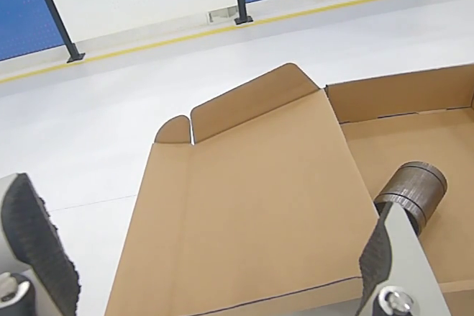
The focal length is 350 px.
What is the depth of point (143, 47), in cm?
242.0
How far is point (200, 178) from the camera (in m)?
0.463
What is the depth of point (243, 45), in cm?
212.5
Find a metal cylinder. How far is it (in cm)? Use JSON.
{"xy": [411, 186], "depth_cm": 32.5}
